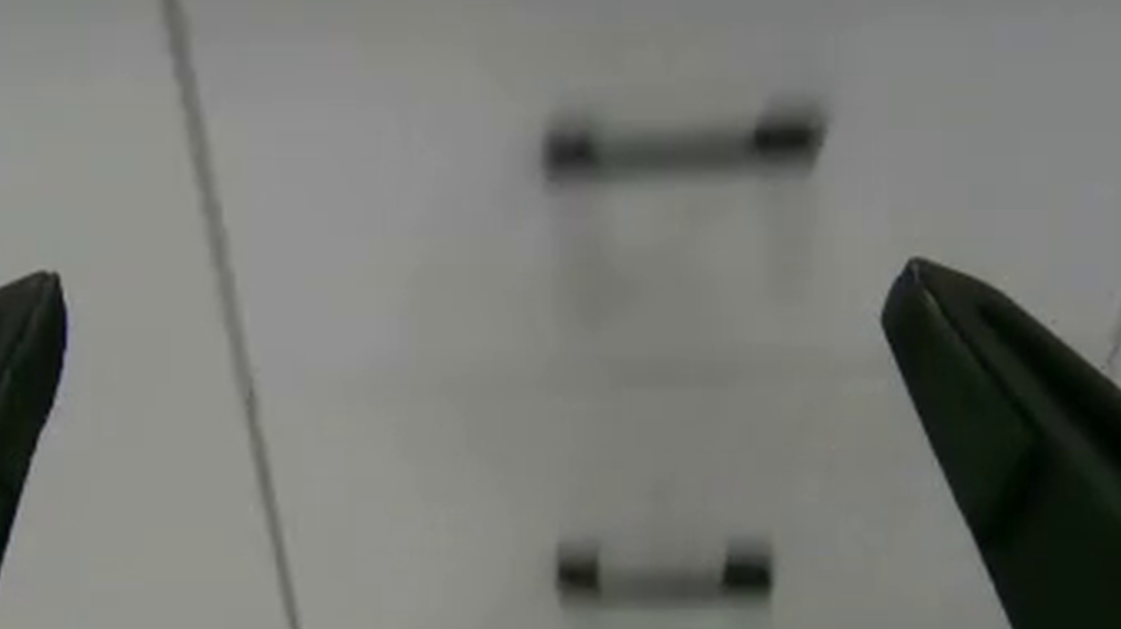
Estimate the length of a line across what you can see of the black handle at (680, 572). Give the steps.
True span ≈ 10.0 cm
Endpoints: (557, 572), (773, 572)
Span in the image = 773 − 557 = 216 px
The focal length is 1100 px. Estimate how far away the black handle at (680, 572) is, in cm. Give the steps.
Depth = focal length × true span / span in the image = 1100 × 10.0 / 216 = 50.9 cm
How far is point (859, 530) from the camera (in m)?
0.49
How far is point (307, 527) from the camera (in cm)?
49.7
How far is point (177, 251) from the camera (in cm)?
42.4
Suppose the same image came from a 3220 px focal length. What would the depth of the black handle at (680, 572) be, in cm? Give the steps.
Depth = focal length × true span / span in the image = 3220 × 10.0 / 216 = 149.1 cm
